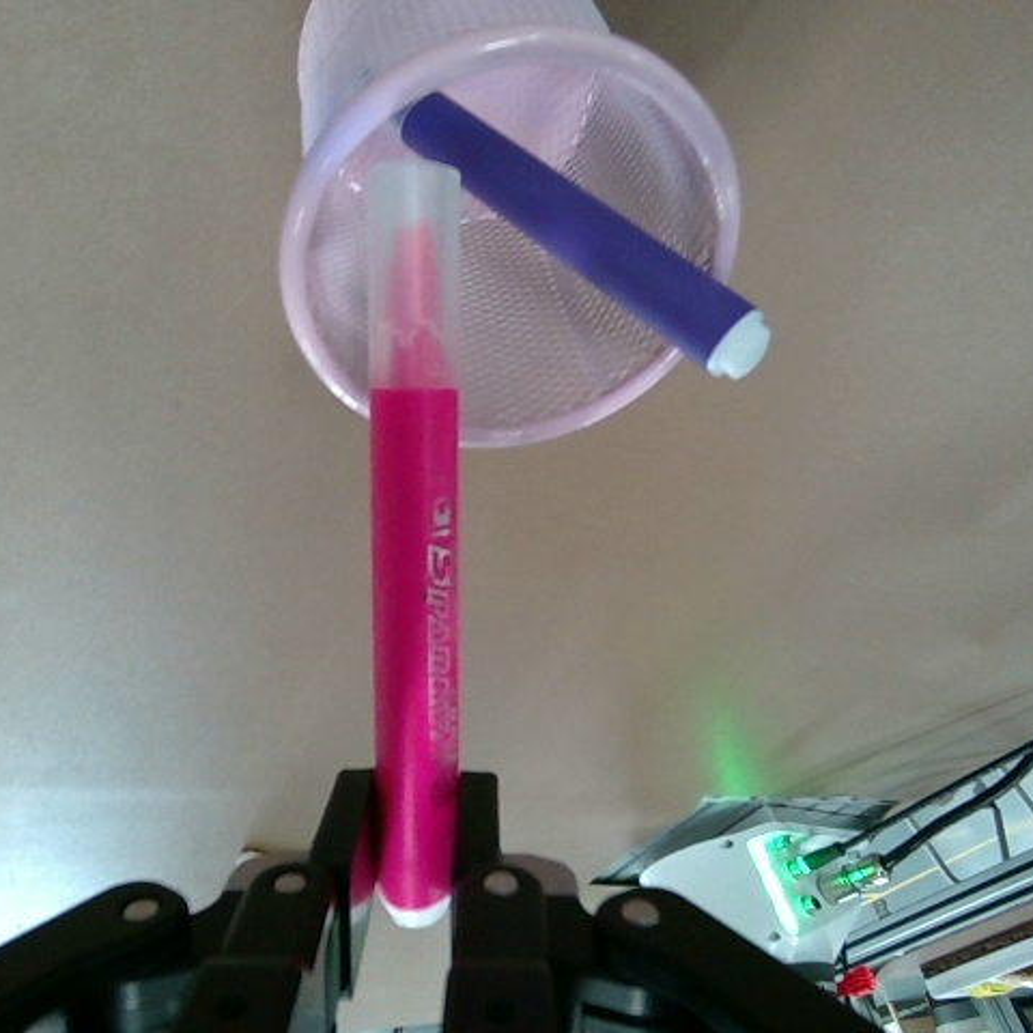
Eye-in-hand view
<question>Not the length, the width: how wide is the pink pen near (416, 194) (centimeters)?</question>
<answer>~1.4 centimeters</answer>
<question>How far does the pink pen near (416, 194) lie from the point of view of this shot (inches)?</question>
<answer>~5.1 inches</answer>
